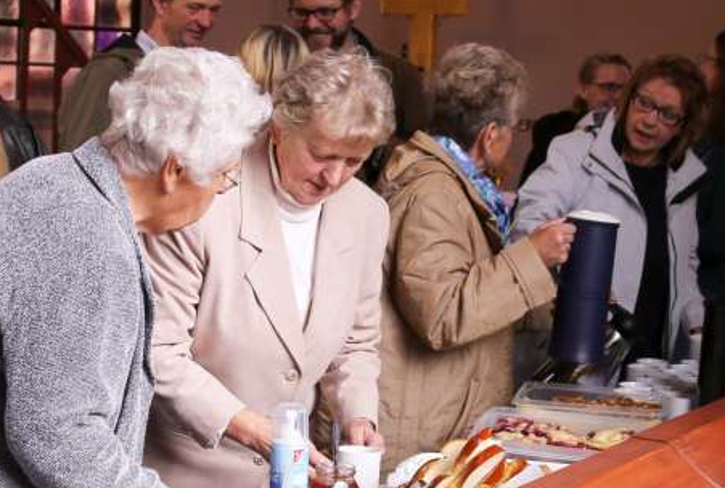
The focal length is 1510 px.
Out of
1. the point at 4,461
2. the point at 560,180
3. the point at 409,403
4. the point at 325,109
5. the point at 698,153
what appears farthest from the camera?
the point at 698,153

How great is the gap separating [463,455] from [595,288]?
0.83 m

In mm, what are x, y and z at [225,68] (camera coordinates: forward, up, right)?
(2082, 243, -189)

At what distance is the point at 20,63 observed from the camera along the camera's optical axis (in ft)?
28.8

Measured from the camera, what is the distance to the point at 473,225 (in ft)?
10.7

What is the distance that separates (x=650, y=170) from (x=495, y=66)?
0.86 metres

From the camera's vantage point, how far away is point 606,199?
156 inches

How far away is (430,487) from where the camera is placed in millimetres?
2419

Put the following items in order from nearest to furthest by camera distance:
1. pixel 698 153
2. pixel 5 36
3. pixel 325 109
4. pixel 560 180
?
pixel 325 109, pixel 560 180, pixel 698 153, pixel 5 36

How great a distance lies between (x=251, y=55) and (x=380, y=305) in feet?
3.05

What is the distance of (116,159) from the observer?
2.04 metres

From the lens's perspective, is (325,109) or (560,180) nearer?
(325,109)

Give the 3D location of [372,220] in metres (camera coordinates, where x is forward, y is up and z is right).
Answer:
(2.92, 0.05, 0.02)

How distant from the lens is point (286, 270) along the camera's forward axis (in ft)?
8.99

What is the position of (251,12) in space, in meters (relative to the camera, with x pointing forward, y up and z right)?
(8.92, 1.37, -0.66)

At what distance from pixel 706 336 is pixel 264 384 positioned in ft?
3.20

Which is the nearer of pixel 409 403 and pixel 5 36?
pixel 409 403

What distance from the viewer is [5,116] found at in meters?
3.82

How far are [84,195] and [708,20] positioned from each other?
6565 millimetres

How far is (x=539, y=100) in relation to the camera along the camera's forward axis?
8481 millimetres

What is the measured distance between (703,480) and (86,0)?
8.10m

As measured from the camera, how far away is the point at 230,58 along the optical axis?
85.0 inches

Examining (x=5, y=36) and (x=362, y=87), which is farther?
(x=5, y=36)
